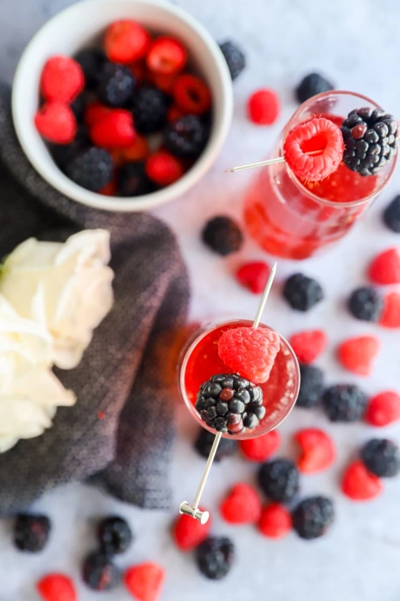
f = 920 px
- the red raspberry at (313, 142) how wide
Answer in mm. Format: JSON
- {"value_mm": 22}
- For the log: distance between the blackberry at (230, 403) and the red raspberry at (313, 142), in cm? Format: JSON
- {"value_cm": 10.3}
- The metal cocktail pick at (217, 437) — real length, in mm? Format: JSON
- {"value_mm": 100}
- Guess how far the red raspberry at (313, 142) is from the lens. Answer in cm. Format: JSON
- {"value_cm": 34.9}
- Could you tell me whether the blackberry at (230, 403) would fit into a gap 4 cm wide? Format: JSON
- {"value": true}
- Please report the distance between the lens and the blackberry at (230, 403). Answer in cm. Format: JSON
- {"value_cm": 34.0}
